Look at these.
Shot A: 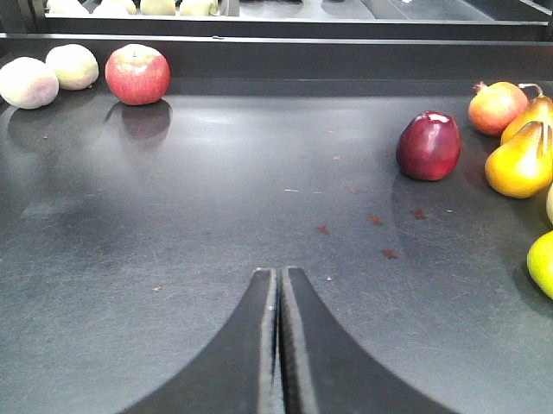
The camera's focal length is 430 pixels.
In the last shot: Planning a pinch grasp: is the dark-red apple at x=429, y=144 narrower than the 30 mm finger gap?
No
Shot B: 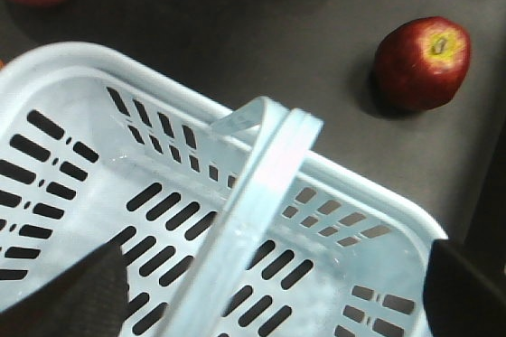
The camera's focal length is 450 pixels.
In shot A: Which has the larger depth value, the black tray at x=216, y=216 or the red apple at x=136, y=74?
My answer is the red apple.
